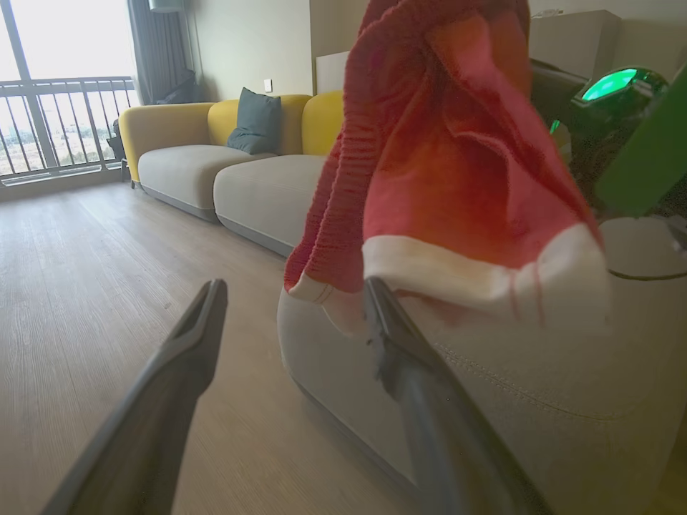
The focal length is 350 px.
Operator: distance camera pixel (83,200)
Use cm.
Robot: Relative to the camera, pixel (83,200) sits at a depth of 248.0 centimetres.
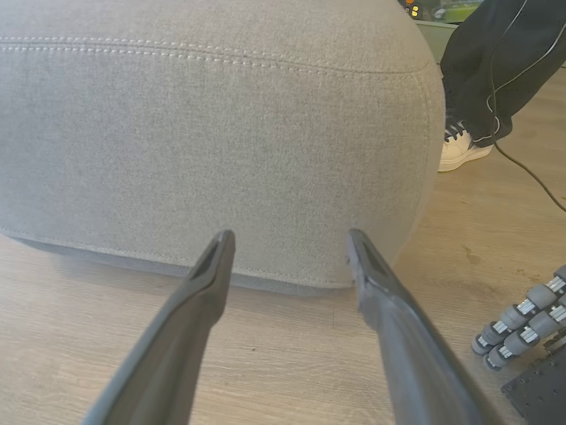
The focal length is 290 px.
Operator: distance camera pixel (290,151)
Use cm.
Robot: Relative to the camera, pixel (290,151) sits at a depth of 22.0 centimetres.
